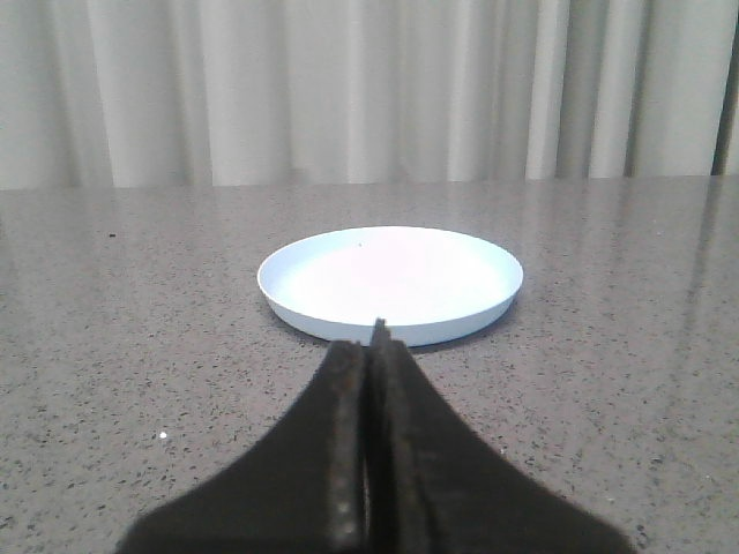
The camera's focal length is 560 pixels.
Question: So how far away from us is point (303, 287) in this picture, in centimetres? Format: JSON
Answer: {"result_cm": 41.6}

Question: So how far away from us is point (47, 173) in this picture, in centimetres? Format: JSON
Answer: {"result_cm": 75.2}

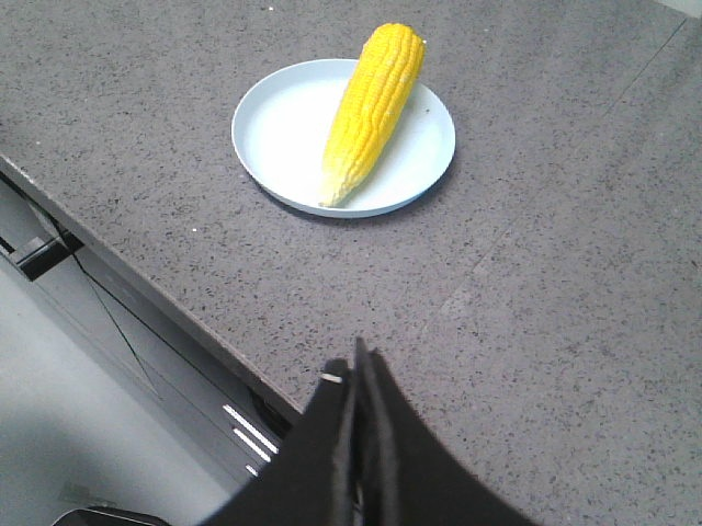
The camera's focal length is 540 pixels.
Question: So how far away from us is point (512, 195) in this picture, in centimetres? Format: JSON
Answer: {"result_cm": 43.9}

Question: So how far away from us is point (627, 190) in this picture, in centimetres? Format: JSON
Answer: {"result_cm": 45.0}

